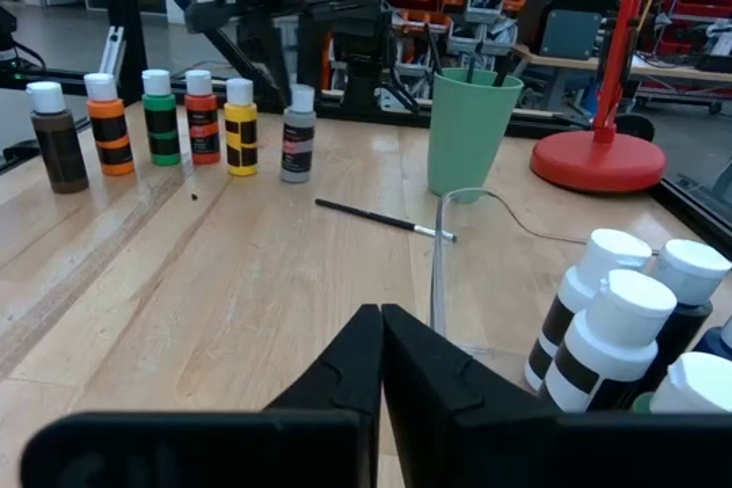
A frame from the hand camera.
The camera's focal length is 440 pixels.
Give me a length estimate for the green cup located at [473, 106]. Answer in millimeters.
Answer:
roughly 121 millimetres
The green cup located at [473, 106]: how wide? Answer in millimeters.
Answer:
roughly 71 millimetres
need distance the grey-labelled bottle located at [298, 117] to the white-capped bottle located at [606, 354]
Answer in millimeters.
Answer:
roughly 344 millimetres
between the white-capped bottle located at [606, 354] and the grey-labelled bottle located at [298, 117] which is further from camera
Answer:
the grey-labelled bottle
